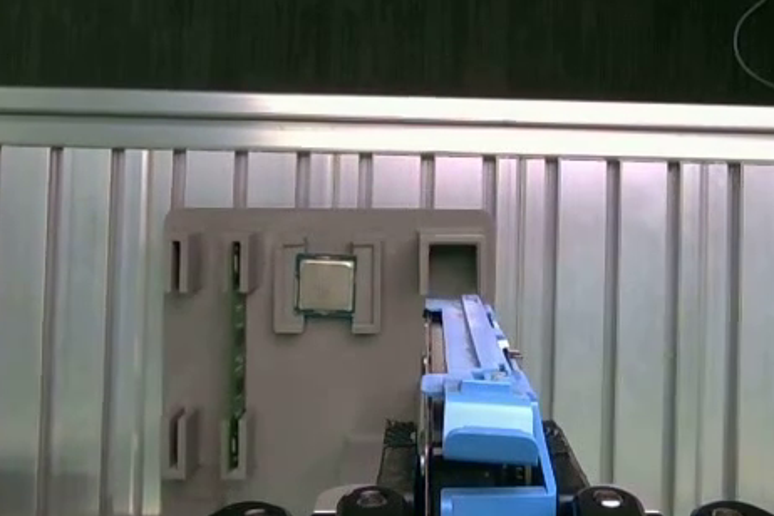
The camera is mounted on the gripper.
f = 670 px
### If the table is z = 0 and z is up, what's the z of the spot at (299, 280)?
About 2.0 cm.

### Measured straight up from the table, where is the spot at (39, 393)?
About 0.0 cm.

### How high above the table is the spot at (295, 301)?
About 2.0 cm.

